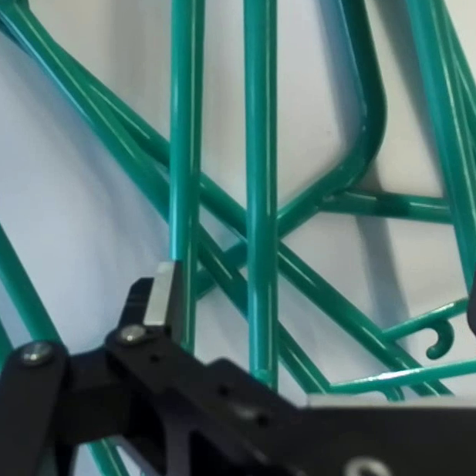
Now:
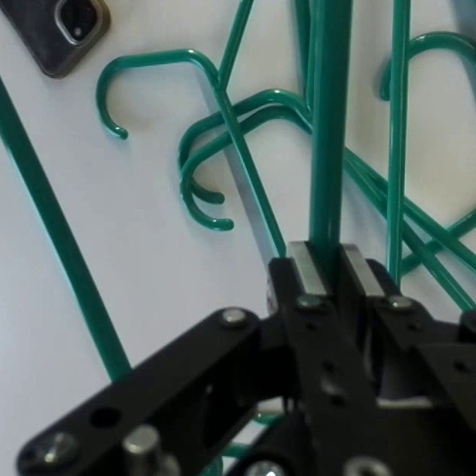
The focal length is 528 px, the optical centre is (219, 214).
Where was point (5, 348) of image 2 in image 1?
out of view
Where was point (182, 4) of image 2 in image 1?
out of view
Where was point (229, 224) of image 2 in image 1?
out of view
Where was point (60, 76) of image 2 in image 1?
out of view
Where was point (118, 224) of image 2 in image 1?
out of view
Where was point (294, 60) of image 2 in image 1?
out of view
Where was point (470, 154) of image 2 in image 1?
[305, 92]
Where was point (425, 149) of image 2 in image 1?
[229, 79]
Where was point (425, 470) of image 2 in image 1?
on the gripper
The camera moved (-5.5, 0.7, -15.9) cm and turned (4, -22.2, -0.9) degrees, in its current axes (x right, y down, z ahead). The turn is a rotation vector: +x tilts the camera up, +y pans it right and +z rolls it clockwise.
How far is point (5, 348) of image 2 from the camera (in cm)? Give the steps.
In image 1: out of view, so can't triangulate
Depth ≈ 52.4 cm
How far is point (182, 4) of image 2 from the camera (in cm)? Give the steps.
In image 1: out of view, so can't triangulate
Depth ≈ 36.6 cm
